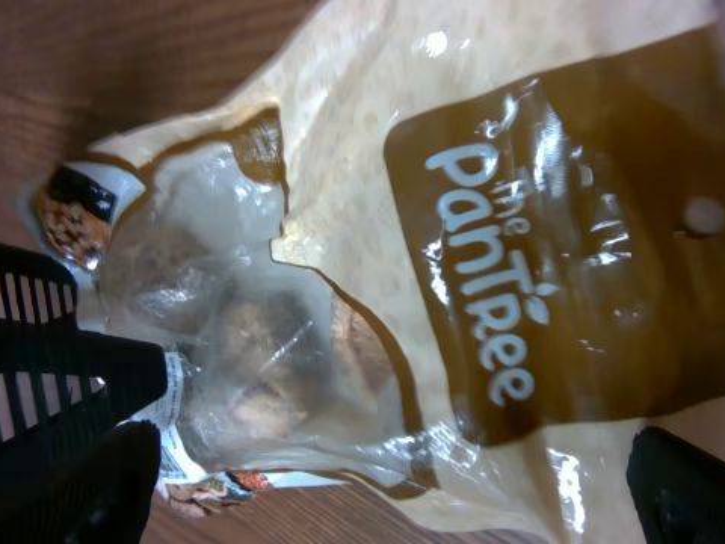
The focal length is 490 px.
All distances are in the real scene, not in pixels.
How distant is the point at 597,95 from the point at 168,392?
147 millimetres

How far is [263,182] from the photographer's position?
5.77 inches

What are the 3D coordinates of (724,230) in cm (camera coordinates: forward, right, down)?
(8.7, 6.8, -0.8)

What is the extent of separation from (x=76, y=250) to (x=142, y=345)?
0.262 ft

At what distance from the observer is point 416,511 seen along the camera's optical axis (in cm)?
13.8

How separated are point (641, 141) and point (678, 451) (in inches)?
2.26

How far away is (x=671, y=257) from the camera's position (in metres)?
0.09

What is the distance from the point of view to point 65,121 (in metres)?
0.25

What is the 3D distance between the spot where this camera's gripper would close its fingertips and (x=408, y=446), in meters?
0.04

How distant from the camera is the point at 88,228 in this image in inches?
7.39

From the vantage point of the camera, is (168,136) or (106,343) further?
(168,136)

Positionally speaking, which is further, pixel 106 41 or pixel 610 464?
pixel 106 41

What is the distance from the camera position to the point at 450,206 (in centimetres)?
11.4

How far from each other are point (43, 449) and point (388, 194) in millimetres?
105

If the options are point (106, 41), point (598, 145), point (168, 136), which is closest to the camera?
point (598, 145)

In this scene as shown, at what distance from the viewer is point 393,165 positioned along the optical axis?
0.12 meters

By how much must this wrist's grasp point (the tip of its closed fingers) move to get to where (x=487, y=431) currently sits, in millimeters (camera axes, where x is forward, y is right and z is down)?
(21, 23, 4)

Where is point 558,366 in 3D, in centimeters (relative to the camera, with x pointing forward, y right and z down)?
(10.5, 4.3, 2.1)

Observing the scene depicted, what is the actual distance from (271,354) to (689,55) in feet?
0.41

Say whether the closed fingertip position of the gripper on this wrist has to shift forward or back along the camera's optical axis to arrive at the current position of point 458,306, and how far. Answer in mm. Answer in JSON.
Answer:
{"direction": "forward", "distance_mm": 21}

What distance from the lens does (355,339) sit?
0.442 feet

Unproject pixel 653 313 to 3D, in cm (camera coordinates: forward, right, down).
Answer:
(9.4, 5.8, 0.8)

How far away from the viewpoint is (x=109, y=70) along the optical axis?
0.22 metres

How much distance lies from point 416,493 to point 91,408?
3.48 inches

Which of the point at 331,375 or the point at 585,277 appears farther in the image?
the point at 331,375

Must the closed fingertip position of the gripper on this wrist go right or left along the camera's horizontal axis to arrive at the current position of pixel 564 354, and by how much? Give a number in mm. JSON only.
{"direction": "right", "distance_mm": 37}

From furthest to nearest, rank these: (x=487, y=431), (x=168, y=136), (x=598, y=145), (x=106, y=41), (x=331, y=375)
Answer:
(x=106, y=41), (x=168, y=136), (x=331, y=375), (x=487, y=431), (x=598, y=145)
